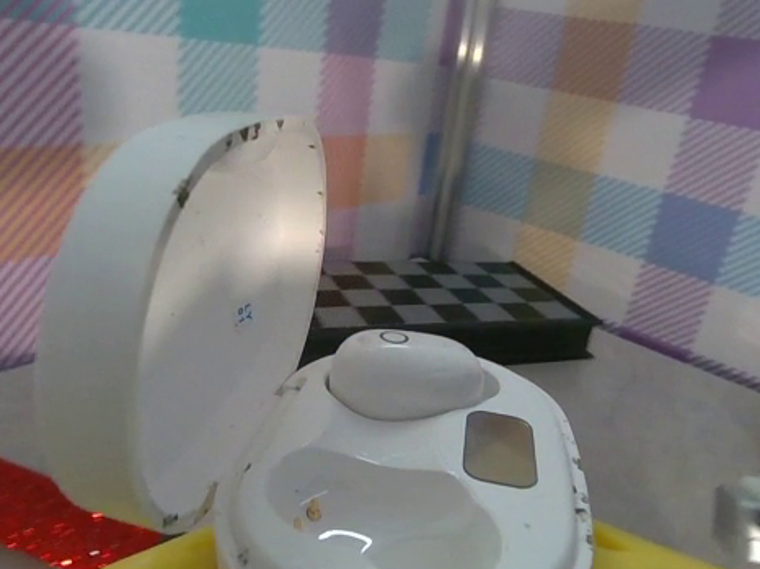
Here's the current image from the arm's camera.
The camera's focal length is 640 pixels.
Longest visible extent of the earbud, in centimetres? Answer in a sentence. The maximum extent of the earbud is roughly 2.0 cm.
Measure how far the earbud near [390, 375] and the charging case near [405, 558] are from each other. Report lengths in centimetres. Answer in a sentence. A straight line from the earbud near [390, 375] to the charging case near [405, 558] would be 2.6 cm long.
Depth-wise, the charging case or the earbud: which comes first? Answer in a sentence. Comparing how far the charging case and the earbud are from the camera, the nearer is the charging case.
